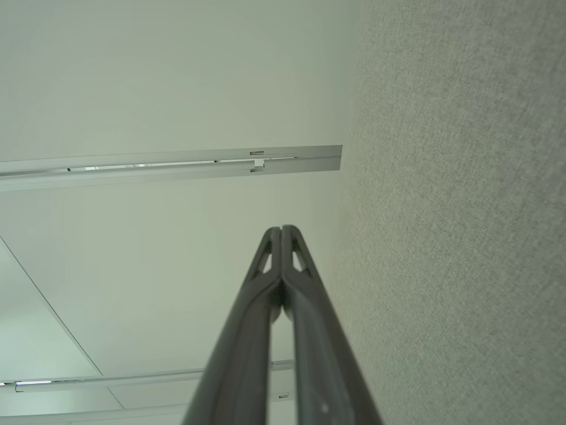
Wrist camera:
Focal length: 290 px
Question: Estimate the distance between the camera and the spot at pixel <438, 140>. Use cm. A rough figure will do. Say it as you would aloud.
Answer: Twenty centimetres

Question: Would you say the spot at pixel <523, 300> sits under 10 centimetres away from the camera? Return a boolean.
Answer: False

Question: I need to know: is the spot at pixel <554, 386> over 7.9 centimetres from the camera? Return a boolean.
Answer: True

Question: How far away does the spot at pixel <529, 82> sit from the point where this was shot (cm)? A rough figure will do. Say it as you would aloud.
Answer: Fourteen centimetres

